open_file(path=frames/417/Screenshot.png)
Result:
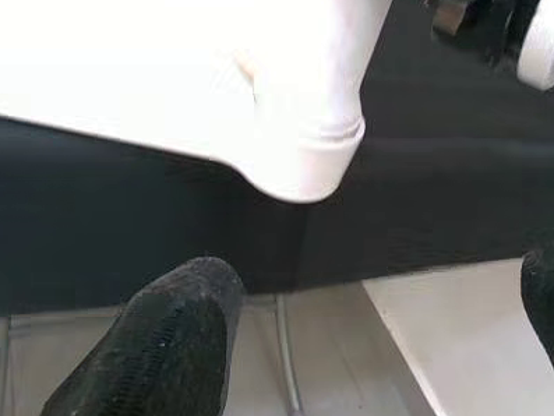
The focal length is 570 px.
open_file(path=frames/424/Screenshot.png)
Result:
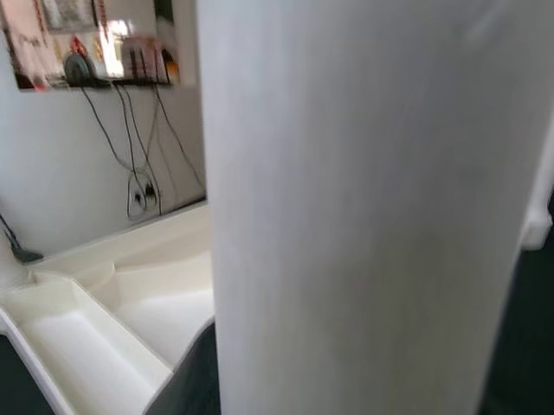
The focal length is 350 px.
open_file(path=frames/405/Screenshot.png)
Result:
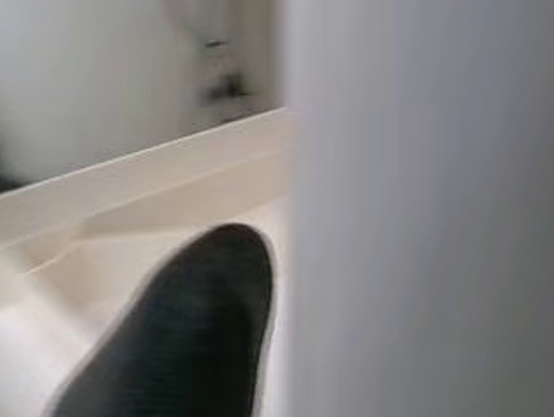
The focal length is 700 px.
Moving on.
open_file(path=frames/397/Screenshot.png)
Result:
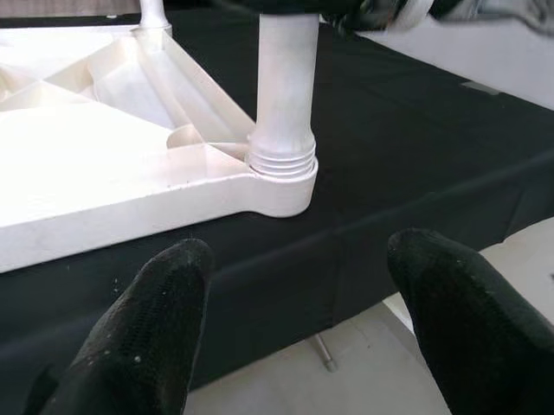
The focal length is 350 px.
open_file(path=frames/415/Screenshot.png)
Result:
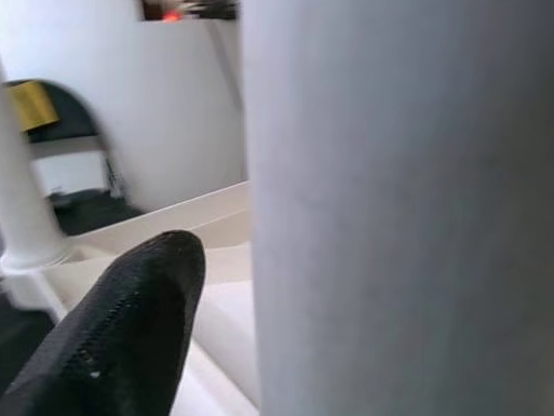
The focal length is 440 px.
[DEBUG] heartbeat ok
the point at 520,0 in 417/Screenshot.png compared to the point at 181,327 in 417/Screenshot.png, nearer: the point at 181,327 in 417/Screenshot.png
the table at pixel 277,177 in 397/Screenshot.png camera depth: 240 mm
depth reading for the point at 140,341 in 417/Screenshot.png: 73 mm
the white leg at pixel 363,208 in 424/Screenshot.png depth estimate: 63 mm
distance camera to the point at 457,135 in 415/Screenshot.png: 74 mm
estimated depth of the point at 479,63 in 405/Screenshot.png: 56 mm
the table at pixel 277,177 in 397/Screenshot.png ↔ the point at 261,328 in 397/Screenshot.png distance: 107 mm
